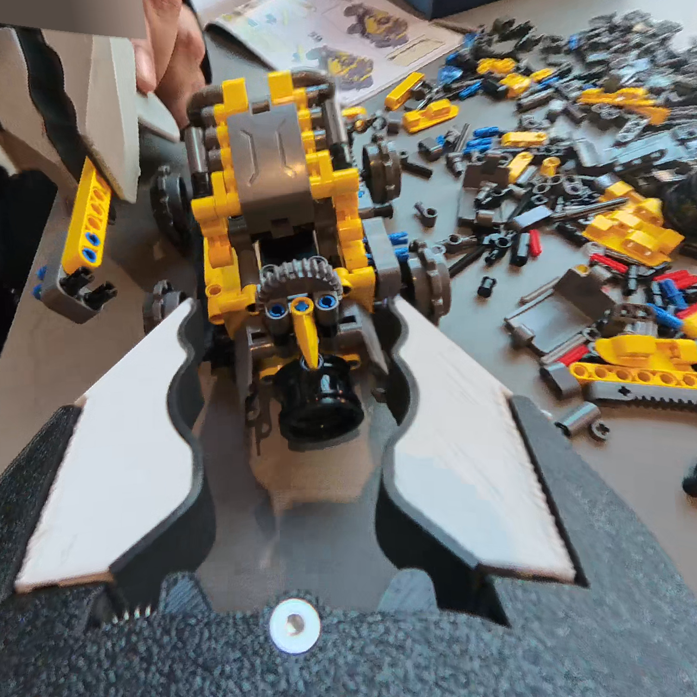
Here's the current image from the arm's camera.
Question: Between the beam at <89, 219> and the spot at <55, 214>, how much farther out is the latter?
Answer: Roughly 120 mm

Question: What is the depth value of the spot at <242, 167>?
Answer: Roughly 140 mm

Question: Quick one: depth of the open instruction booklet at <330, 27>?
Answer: Roughly 356 mm

